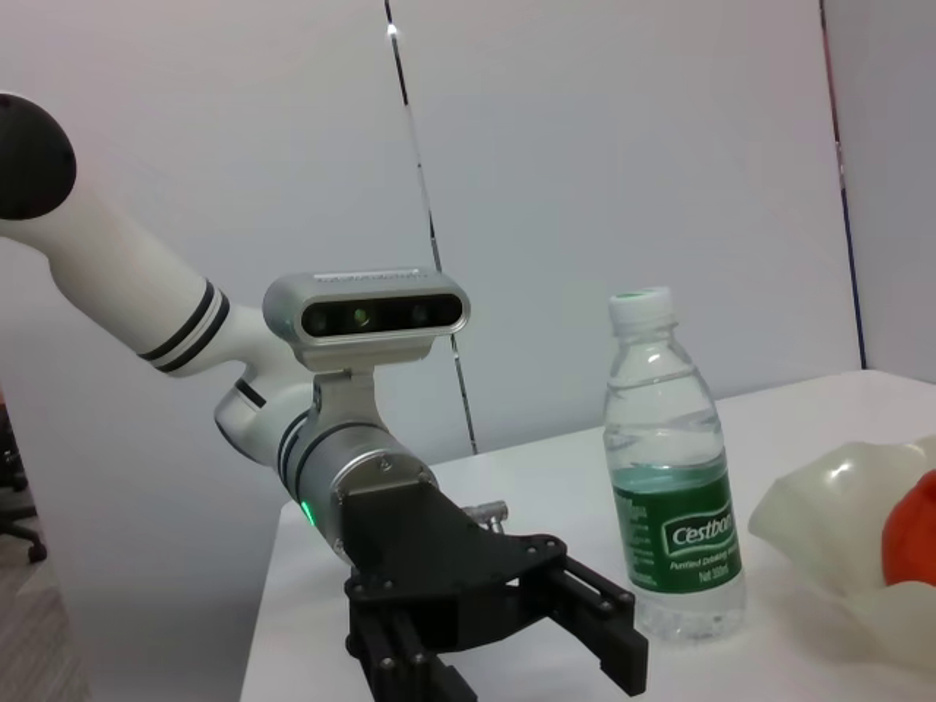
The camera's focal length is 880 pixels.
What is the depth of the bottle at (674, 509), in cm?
44.1
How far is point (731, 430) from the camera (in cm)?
78.9
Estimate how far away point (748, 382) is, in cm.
89.7
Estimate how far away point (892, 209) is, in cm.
80.7
